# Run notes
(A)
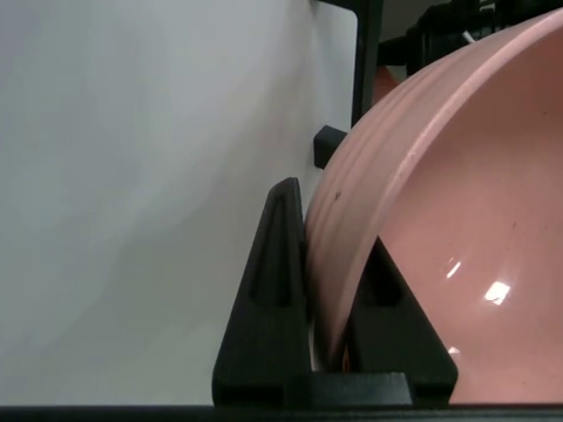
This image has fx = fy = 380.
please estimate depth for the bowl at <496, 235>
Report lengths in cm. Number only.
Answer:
16.6
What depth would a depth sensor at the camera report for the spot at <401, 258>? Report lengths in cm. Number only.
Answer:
15.9
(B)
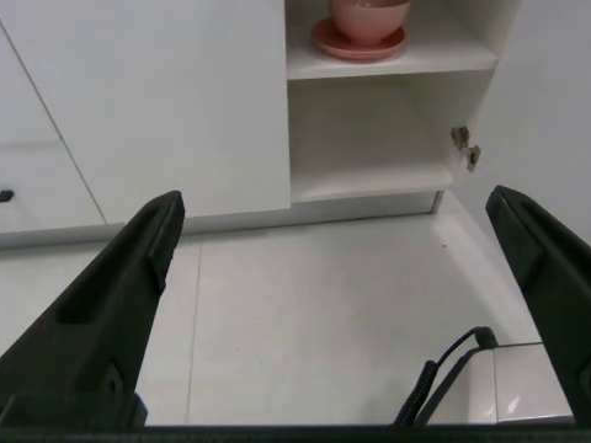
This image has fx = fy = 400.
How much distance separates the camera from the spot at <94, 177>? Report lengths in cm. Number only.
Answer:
73.9
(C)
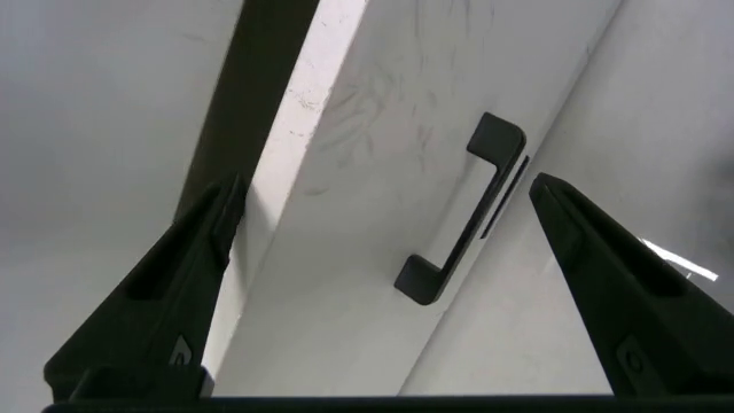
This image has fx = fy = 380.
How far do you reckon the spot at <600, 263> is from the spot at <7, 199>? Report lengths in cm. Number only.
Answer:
15.5
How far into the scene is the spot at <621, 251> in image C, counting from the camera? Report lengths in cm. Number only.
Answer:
9.2
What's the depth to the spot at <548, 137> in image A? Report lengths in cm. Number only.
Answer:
14.6
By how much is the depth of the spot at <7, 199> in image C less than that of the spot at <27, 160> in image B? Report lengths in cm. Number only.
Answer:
60.7
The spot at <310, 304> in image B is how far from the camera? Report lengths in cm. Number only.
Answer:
80.5
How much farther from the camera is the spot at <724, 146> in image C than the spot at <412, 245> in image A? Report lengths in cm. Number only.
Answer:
22.9
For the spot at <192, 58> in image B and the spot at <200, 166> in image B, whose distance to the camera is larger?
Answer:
spot at <200, 166> in image B
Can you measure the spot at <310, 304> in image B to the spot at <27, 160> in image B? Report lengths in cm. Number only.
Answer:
57.6
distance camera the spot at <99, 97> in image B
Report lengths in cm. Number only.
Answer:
63.2
